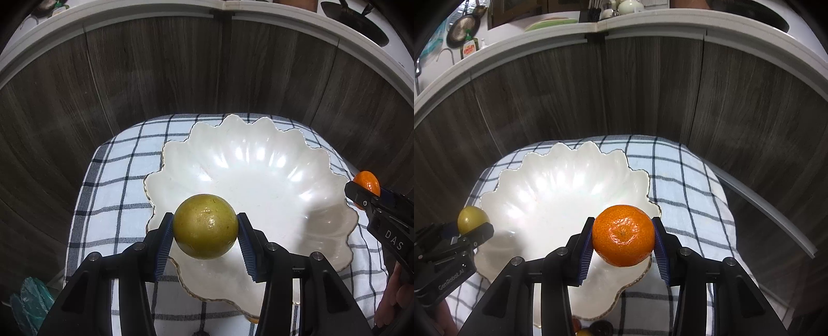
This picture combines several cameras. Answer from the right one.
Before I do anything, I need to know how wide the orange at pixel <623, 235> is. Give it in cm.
3.9cm.

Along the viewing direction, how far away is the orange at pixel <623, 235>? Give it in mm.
90mm.

